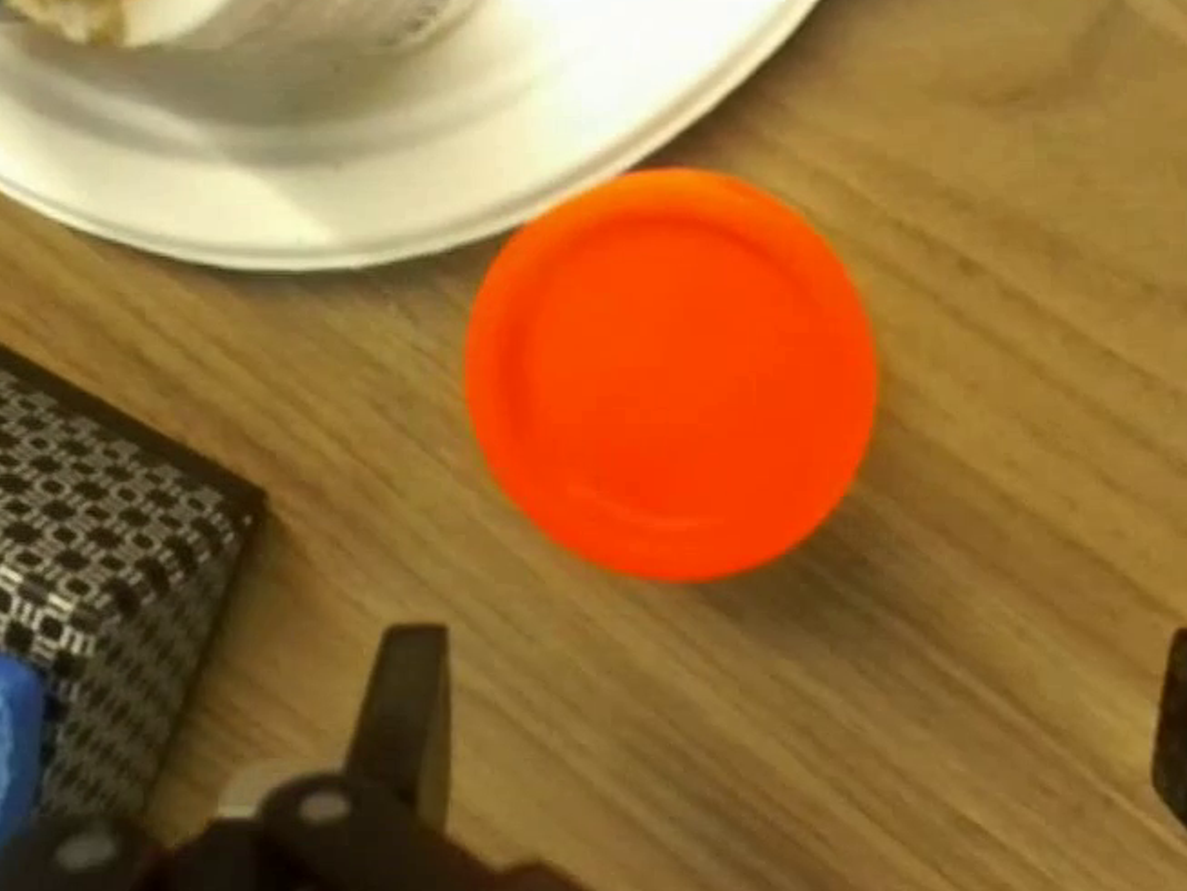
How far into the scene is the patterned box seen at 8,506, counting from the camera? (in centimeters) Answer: 20.5 cm
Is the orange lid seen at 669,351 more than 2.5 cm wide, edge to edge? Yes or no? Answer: yes
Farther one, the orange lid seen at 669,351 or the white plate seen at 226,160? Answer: the white plate
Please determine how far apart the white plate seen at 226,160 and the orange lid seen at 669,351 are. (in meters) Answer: 0.088 m
